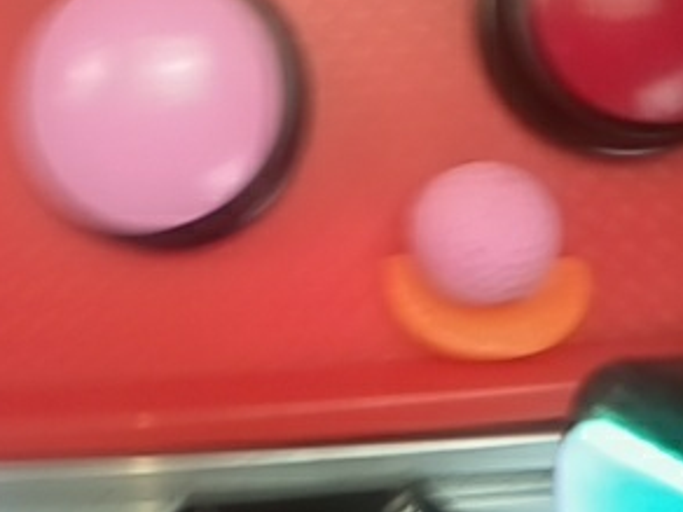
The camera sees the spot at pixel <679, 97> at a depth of 20.7 cm.
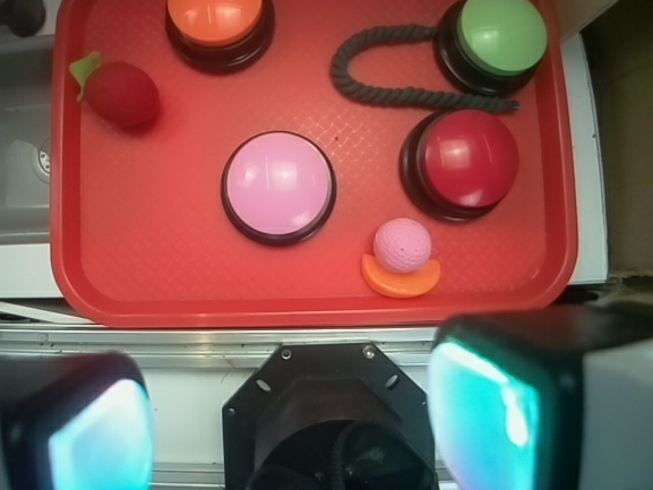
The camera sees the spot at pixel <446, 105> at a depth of 29.7 cm.
